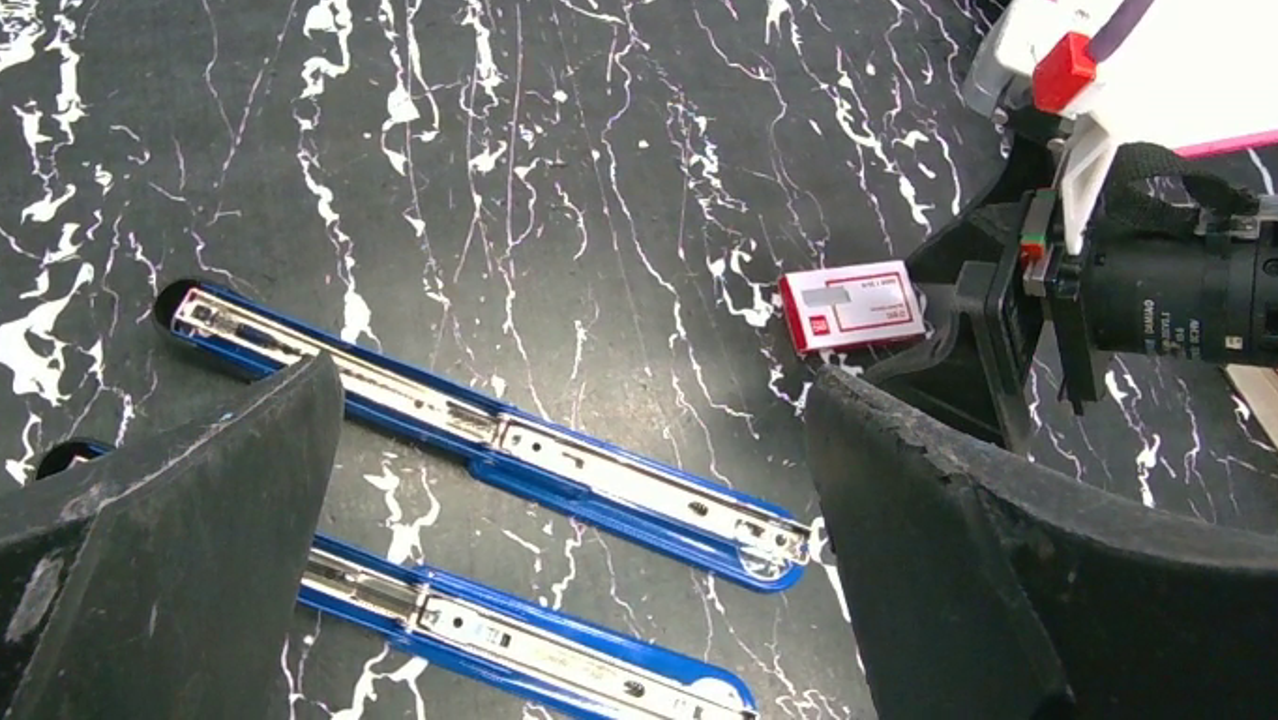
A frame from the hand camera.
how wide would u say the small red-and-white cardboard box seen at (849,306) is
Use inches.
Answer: About 1.6 inches across.
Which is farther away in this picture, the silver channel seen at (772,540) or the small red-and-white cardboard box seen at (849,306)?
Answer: The small red-and-white cardboard box is the farther one.
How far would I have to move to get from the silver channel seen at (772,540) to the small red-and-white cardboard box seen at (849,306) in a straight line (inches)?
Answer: Somewhere around 5.1 inches.
